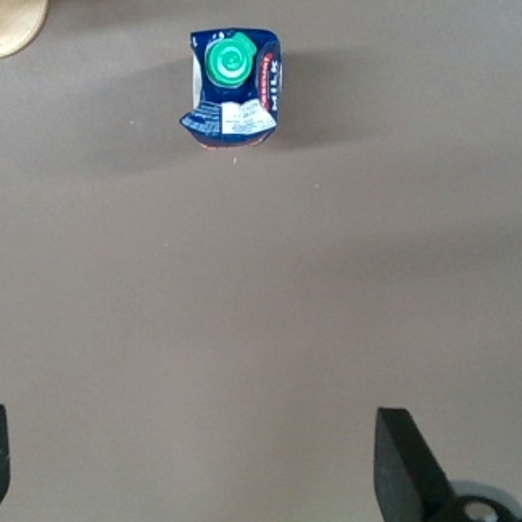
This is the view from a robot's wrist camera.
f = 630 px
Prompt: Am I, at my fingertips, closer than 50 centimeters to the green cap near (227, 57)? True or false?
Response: true

